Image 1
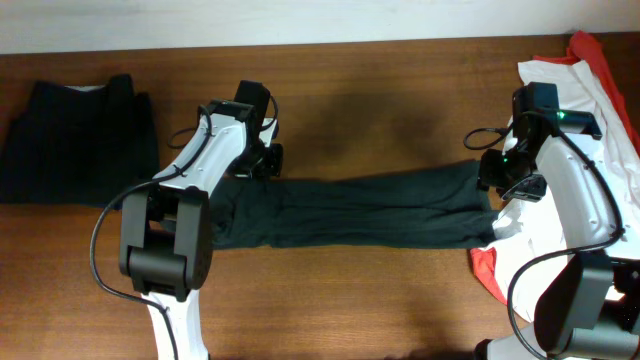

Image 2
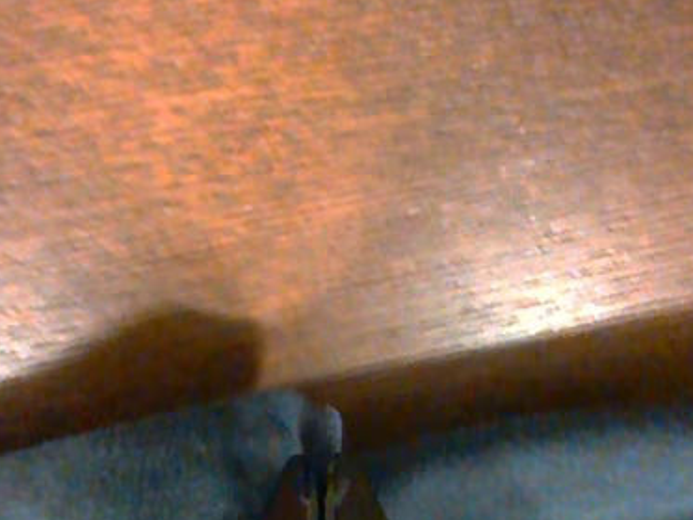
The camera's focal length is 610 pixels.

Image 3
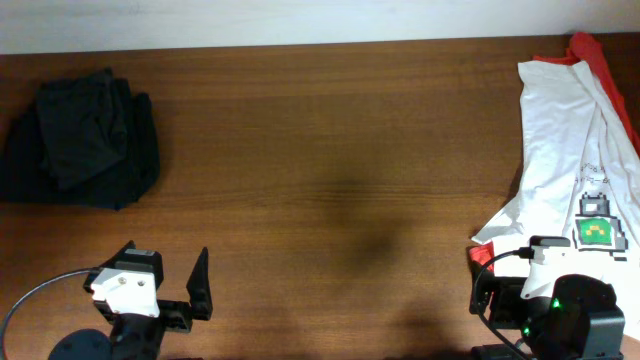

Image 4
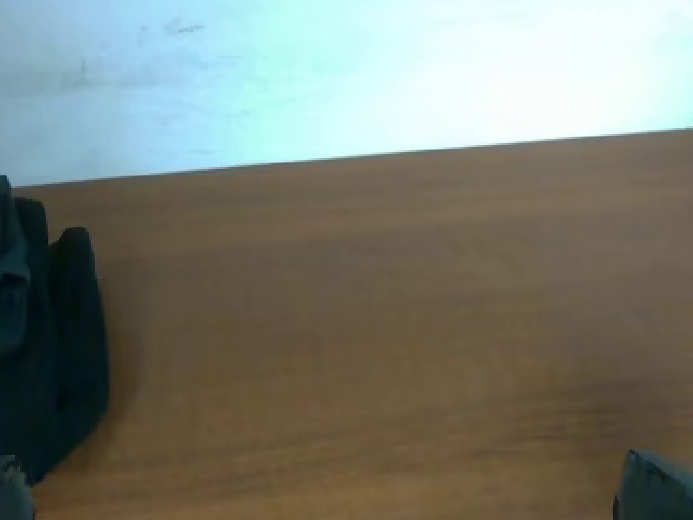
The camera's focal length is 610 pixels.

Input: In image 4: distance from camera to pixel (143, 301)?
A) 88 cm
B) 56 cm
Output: B) 56 cm
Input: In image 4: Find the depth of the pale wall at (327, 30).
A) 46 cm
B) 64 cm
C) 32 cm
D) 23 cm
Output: B) 64 cm
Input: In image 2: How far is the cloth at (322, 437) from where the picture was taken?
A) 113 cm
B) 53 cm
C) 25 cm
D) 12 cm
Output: D) 12 cm
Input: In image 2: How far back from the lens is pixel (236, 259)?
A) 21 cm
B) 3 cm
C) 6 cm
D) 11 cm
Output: D) 11 cm
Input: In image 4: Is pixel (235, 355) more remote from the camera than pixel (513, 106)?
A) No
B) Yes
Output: A) No
